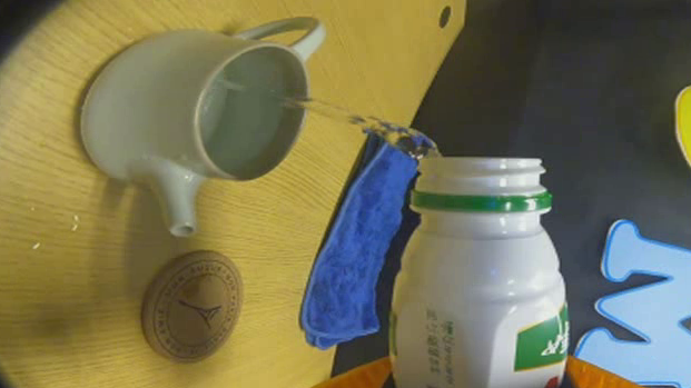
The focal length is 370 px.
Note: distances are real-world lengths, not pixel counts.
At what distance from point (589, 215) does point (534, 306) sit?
458mm

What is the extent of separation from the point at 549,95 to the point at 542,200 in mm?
556

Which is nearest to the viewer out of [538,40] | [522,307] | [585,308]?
[522,307]

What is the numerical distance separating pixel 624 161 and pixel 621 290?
0.751 feet

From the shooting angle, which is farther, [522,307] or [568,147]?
[568,147]

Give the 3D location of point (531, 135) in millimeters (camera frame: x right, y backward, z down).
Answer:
(282, -518, -116)

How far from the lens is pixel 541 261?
8.5 centimetres

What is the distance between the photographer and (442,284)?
0.09m

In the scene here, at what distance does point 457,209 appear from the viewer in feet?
0.29

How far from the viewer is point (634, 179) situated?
42.1cm

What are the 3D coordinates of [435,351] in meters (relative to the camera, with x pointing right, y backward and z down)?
(0.023, -0.089, 0.049)

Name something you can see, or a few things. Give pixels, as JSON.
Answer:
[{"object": "round brown coaster", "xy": [193, 306]}]

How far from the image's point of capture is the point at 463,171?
0.09 m

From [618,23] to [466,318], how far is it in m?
0.77

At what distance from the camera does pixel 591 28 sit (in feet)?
1.75

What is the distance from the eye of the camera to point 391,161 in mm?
362

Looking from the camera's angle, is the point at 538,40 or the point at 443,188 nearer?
the point at 443,188

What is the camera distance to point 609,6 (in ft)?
1.69
